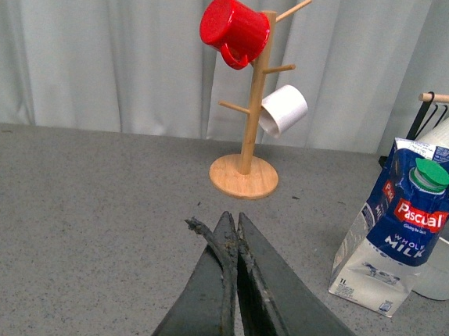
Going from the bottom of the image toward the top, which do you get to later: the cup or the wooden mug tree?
the cup
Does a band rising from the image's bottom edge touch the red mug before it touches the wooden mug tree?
no
